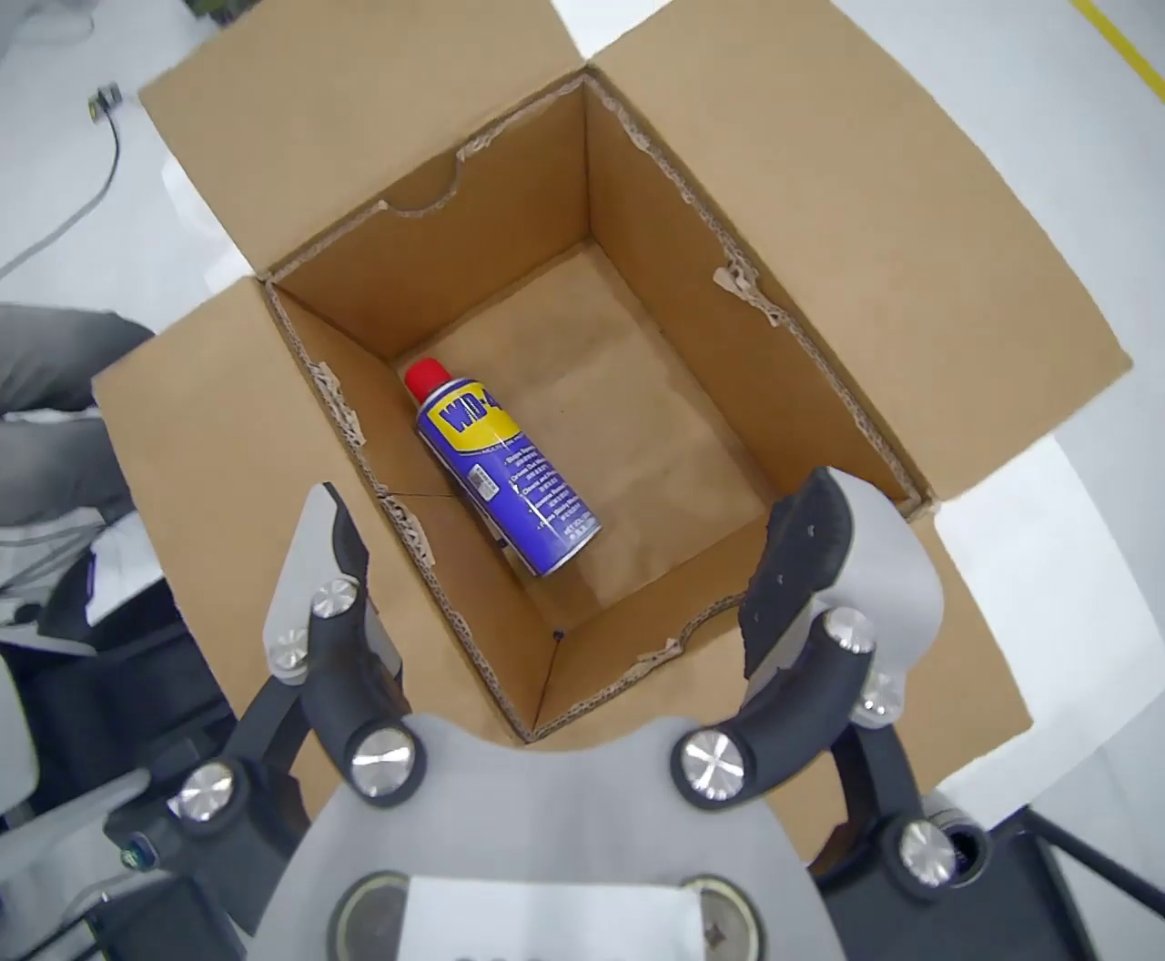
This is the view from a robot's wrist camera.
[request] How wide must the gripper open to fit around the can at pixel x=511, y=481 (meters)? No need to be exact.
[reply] 0.06
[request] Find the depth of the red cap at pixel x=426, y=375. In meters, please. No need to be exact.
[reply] 0.34
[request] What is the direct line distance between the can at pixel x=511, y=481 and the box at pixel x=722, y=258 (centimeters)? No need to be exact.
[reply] 19
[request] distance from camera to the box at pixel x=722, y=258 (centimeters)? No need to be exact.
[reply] 23
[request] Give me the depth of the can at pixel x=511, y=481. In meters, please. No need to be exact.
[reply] 0.31
